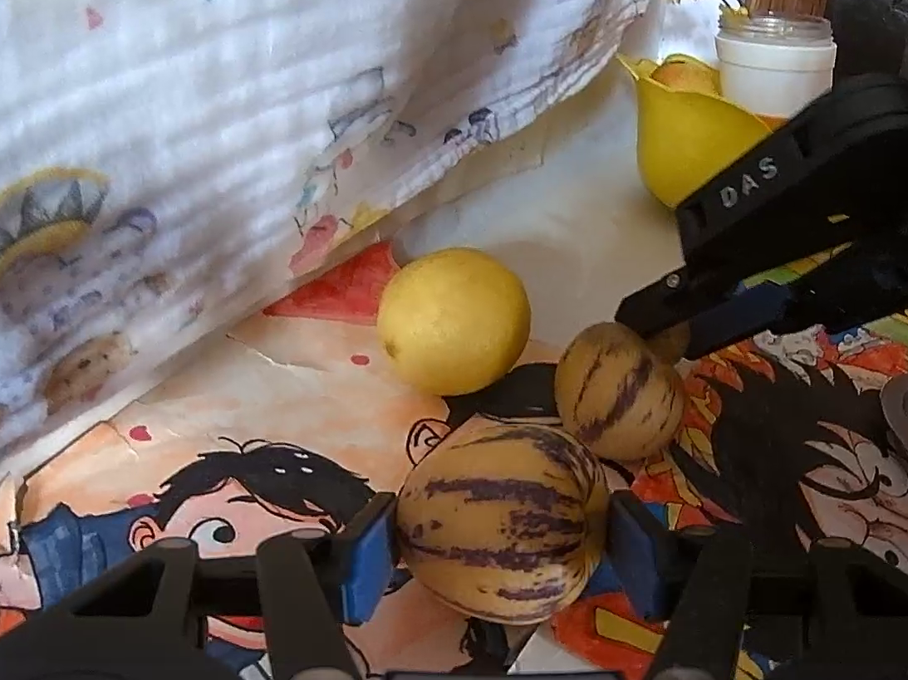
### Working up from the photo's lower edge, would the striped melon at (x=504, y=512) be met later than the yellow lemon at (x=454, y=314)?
no

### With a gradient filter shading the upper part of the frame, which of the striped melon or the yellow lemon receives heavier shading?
the yellow lemon

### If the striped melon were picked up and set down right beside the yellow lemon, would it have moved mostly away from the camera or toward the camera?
away from the camera

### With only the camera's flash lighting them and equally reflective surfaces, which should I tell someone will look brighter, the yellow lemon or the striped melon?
the striped melon

